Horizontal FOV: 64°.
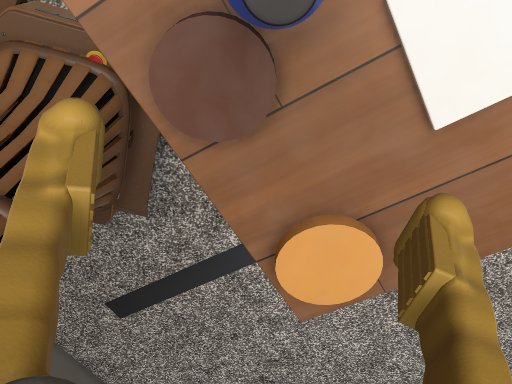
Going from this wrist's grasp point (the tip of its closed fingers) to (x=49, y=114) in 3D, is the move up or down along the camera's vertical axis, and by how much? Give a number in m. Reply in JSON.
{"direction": "up", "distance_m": 0.018}

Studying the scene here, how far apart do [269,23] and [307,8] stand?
14 millimetres

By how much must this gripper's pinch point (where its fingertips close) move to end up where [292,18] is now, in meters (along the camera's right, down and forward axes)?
(0.011, -0.058, 0.009)

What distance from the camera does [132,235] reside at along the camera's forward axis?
144.6 cm

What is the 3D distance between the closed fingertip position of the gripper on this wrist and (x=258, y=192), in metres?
0.260

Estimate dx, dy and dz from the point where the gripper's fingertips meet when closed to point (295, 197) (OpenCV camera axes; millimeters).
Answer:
(36, 8, 262)

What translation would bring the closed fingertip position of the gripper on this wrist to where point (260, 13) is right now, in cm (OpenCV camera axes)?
(-0.1, -6.0, 0.8)

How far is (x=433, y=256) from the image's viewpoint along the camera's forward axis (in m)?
0.109

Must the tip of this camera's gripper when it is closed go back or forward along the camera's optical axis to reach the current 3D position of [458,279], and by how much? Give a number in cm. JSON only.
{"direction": "back", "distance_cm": 3.3}

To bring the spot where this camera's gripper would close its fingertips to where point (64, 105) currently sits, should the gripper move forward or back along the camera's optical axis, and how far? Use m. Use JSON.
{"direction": "back", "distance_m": 0.024}

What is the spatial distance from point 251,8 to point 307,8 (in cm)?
1.9

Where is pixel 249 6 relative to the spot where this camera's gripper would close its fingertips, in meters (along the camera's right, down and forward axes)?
(-0.004, -0.062, 0.007)

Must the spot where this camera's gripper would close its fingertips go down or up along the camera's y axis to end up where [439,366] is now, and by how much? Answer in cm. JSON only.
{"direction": "down", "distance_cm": 4.1}

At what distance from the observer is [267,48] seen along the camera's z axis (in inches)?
12.24

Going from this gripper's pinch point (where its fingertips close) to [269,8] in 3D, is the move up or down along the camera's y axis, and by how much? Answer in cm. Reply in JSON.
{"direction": "up", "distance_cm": 6.1}

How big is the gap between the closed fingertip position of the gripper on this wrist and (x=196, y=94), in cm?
21.1

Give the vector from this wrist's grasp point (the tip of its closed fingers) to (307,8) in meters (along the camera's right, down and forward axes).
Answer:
(0.016, -0.061, 0.007)

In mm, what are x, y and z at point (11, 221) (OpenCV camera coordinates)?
(-48, 6, 81)

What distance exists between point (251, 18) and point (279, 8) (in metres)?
0.059

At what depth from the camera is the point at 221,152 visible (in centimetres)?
37.4
